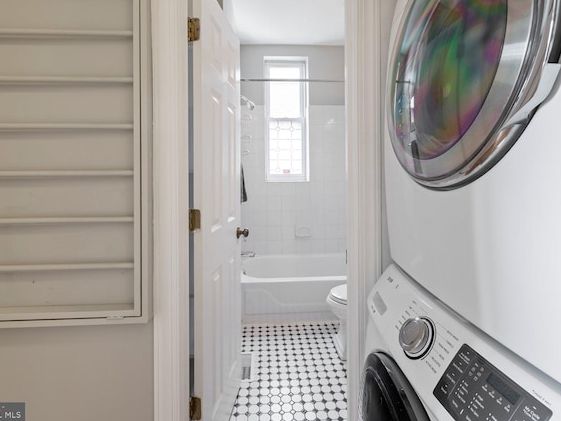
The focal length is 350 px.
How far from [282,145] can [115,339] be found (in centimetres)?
274

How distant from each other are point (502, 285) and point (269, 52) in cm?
355

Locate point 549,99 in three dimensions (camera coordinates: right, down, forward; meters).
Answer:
(0.33, -0.14, 0.43)

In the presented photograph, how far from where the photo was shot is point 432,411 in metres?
0.56

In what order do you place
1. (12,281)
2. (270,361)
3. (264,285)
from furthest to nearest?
(264,285)
(270,361)
(12,281)

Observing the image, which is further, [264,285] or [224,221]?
[264,285]

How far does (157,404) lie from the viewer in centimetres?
120

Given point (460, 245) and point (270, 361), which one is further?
point (270, 361)

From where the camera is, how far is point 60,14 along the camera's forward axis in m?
1.17

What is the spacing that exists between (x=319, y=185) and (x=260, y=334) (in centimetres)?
161

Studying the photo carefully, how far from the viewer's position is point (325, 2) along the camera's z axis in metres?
2.80

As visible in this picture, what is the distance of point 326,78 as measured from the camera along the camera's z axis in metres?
3.63

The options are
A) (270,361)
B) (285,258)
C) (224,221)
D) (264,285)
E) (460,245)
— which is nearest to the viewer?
(460,245)

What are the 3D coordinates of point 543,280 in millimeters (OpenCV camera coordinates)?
(326, 87, 436)

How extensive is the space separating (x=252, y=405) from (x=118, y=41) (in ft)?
5.71

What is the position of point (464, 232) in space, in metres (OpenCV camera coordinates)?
(0.32, 0.04, 0.60)

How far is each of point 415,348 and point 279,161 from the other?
3.08 m

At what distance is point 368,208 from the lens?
3.92 ft

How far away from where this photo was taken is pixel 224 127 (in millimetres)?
1598

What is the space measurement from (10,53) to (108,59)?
0.31m

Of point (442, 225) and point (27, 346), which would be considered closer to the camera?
point (442, 225)

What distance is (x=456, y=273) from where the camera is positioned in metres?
0.62

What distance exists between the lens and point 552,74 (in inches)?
16.5
